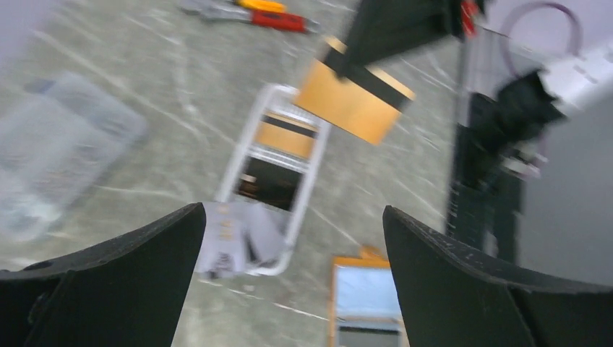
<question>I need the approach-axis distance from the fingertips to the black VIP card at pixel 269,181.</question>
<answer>Roughly 19.7 centimetres.</answer>
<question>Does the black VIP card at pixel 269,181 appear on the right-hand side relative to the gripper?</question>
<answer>No.</answer>
